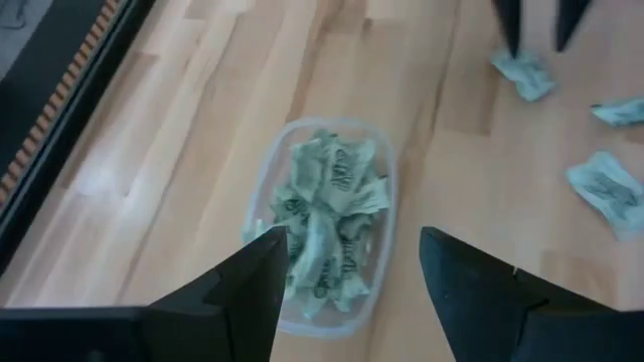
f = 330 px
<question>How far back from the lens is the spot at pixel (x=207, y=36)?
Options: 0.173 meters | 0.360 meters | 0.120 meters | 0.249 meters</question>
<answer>0.360 meters</answer>
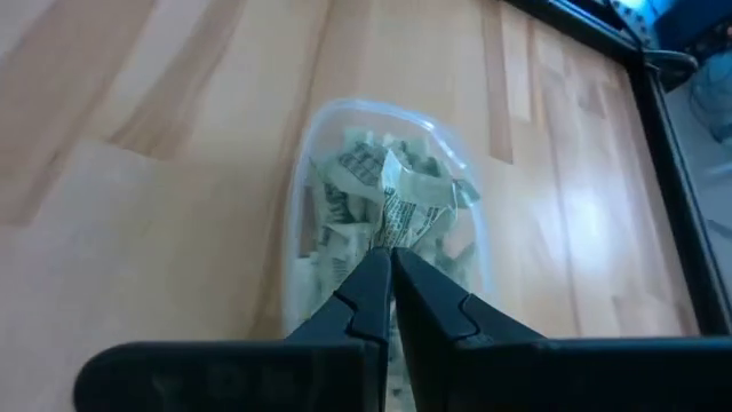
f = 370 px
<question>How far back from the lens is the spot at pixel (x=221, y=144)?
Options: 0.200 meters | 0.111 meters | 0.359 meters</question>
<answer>0.200 meters</answer>
